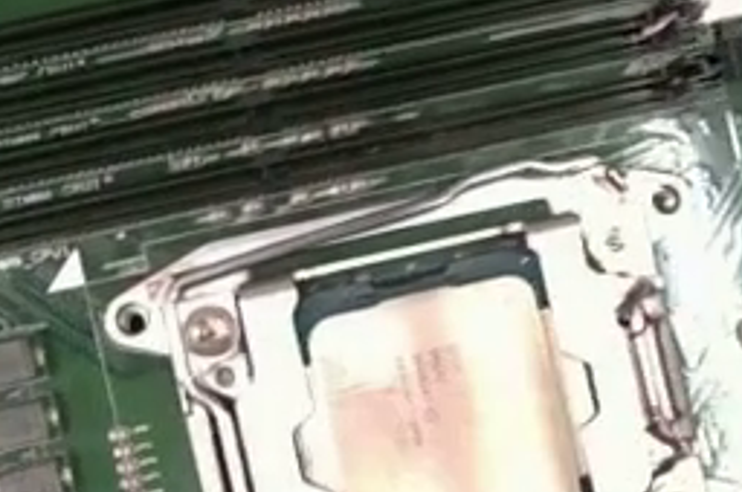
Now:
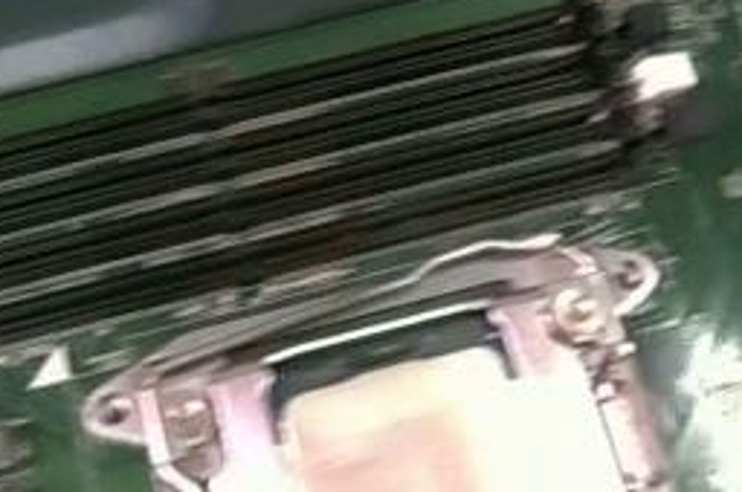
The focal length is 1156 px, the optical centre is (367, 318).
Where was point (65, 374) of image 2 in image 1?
[82, 279]
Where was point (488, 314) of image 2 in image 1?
[522, 238]
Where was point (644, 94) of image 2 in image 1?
[705, 17]
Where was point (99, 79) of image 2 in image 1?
out of view
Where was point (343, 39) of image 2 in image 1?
out of view
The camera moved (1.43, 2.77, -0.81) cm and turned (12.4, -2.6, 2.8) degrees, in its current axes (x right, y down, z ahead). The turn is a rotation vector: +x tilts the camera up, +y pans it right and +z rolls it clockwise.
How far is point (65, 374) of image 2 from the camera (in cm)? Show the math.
In image 1: (82, 279)
Lens distortion: small
With the camera's turn undone = (82, 279) rotated by (-12.4, 2.6, -2.8) degrees = (137, 544)
Shift in y = 544 - 374 = 170 px
Pixels from centre = 544 - 318 = 226 px
Depth = (focal length * move down - pixels from centre * move ahead) / shift = (1156 * 2.77 - 226 * (-0.81)) / 170 = (3202.12 - (-183.06)) / 170 = 3385.18 / 170 = 19.9 cm
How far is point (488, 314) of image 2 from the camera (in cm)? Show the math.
In image 1: (522, 238)
Lens distortion: small
With the camera's turn undone = (522, 238) rotated by (-12.4, 2.6, -2.8) degrees = (579, 481)
Shift in y = 481 - 314 = 167 px
Pixels from centre = 481 - 318 = 163 px
Depth = (focal length * move down - pixels from centre * move ahead) / shift = (1156 * 2.77 - 163 * (-0.81)) / 167 = (3202.12 - (-132.03)) / 167 = 3334.15 / 167 = 20.0 cm
